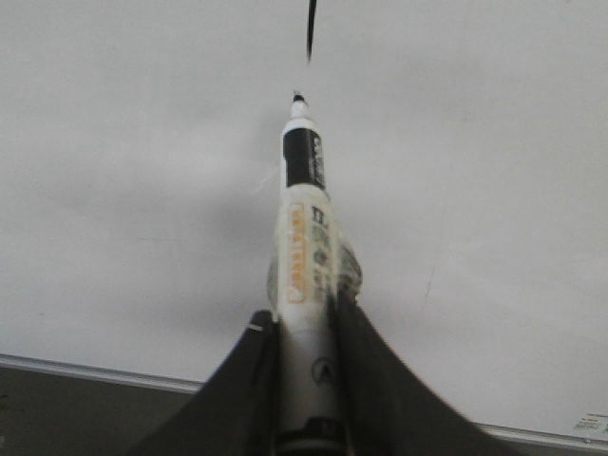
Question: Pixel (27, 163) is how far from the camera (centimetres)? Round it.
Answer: 25 cm from the camera.

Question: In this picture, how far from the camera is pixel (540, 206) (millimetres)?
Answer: Looks like 238 mm.

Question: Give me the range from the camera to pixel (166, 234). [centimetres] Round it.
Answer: It's 28 cm away.

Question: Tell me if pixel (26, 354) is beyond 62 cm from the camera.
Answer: Nope

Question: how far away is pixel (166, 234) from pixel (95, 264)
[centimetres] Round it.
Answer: That's roughly 6 cm.

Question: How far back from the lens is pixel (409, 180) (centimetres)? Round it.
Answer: Roughly 23 cm.

